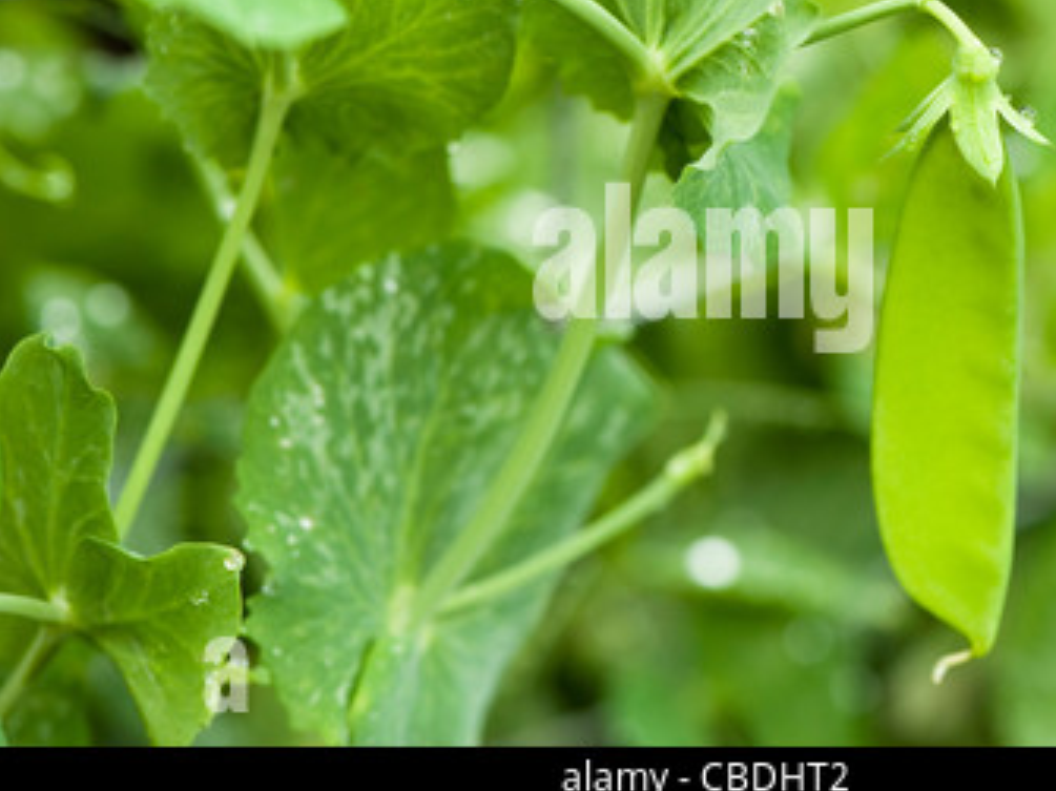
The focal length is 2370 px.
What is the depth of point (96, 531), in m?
0.315
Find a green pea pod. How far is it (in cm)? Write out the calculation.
Pixel: (950, 395)
Endpoints: (950, 149), (975, 653)
Size in pixels = √((975 − 950)² + (653 − 149)²) = 505 px
Actual size ≈ 6.8 cm
Depth = focal length × actual size / size in pixels = 2370 × 6.8 / 505 = 31.9 cm
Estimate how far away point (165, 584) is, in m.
0.311
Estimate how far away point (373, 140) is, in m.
0.348
